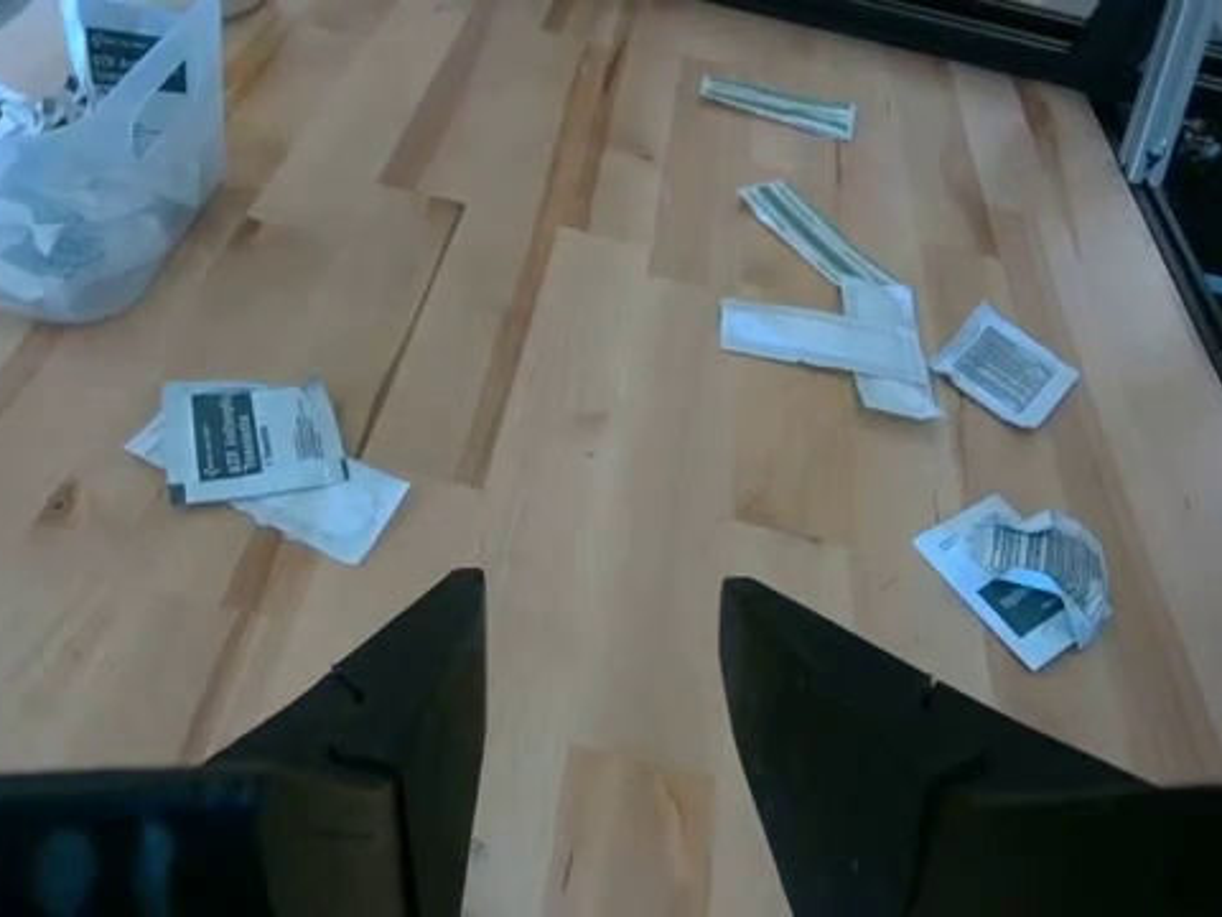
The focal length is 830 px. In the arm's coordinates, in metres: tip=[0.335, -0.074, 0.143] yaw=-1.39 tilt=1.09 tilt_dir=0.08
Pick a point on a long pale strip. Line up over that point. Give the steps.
Long pale strip: at (777, 332)
Going straight down, the gripper lands at: (475, 887)
Error right in the picture ~ 0.116 m
Error up in the picture ~ 0.221 m
Picture right, in the arm's axes = (cos(yaw), sin(yaw)) = (cos(-1.39), sin(-1.39)) = (0.180, -0.984)
Picture up, in the arm's axes = (-sin(yaw), cos(yaw)) = (0.984, 0.180)
Move = error right * picture right + error up * picture up = 0.116 * (0.180, -0.984) + 0.221 * (0.984, 0.180) = (0.238, -0.074) m
Goal = tip + move = (0.335, -0.074) + (0.238, -0.074) = (0.573, -0.148) m
Length of the move = sqrt(0.238**2 + (-0.074)**2) = 0.249 m
Lined up already (within 0.02 m)? 0.249 >= 0.02, so no
